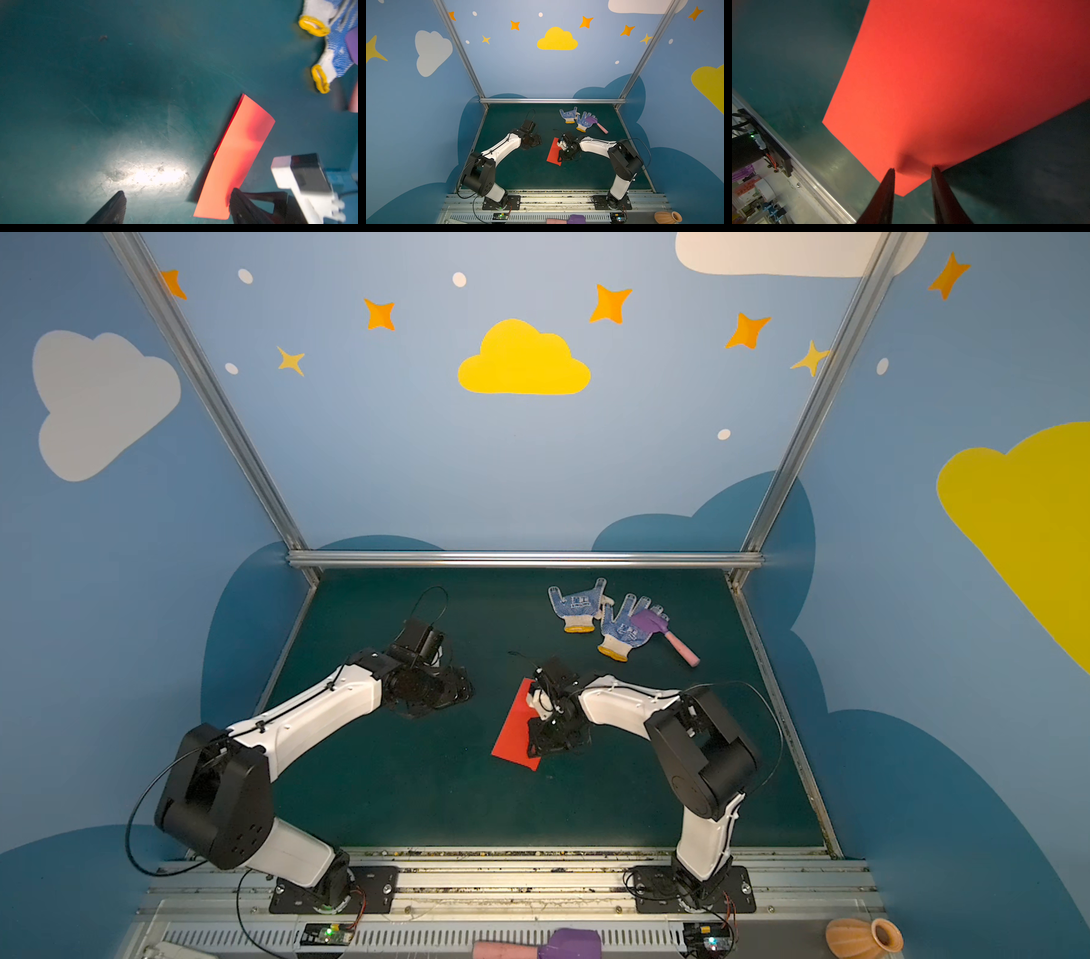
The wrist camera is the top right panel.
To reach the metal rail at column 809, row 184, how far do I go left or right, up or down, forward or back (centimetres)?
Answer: Using the gripper's own axes, the move from the fingertips to the metal rail at column 809, row 184 is 20.7 cm left, 16.2 cm down and 10.1 cm forward.
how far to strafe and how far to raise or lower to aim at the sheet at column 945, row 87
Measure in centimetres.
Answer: In the plane at right angles to the fingers, the tool must move to align with the sheet at column 945, row 87 by 1.9 cm right and 6.4 cm up.
